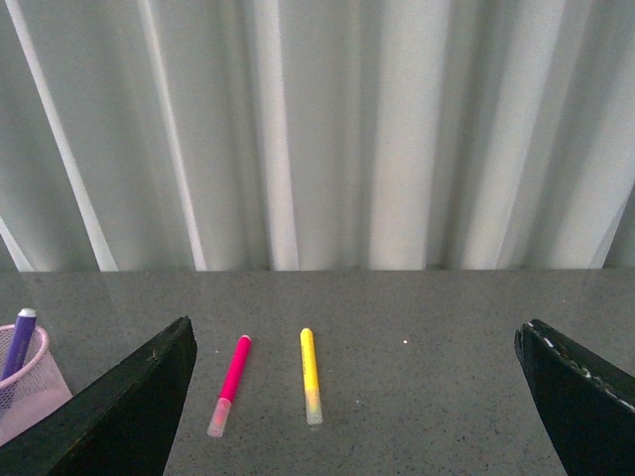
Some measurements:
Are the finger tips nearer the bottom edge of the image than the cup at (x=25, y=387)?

Nope.

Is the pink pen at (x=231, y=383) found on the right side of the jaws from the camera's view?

nope

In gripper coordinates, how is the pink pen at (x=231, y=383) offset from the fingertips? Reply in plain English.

Measured from the fingertips in gripper coordinates, the pink pen at (x=231, y=383) lies 10.5 cm left, 28.3 cm down and 22.3 cm forward.

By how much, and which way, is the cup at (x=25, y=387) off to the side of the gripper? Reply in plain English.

To be in line with the cup at (x=25, y=387), the fingertips should slide 26.5 cm left.

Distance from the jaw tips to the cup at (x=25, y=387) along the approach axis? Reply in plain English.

Measured along the approach axis, the fingertips are short of the cup at (x=25, y=387) by 15.6 cm.

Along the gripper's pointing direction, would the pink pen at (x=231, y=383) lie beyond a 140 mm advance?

yep

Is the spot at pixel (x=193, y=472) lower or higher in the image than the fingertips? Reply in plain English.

In the image, the spot at pixel (x=193, y=472) appears lower than the fingertips.

